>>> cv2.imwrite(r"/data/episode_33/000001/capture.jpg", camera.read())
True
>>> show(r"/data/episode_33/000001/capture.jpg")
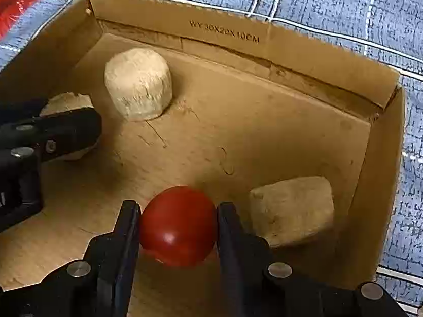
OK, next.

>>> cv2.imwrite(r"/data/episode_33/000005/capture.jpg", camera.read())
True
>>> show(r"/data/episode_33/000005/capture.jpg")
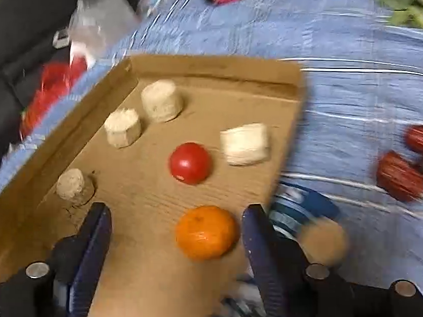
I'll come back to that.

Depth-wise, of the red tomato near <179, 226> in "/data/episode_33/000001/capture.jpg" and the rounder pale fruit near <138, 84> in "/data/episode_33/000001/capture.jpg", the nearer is the red tomato.
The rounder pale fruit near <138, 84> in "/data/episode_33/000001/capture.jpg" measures 3.4 cm across.
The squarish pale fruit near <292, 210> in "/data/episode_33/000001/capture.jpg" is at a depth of 11.1 cm.
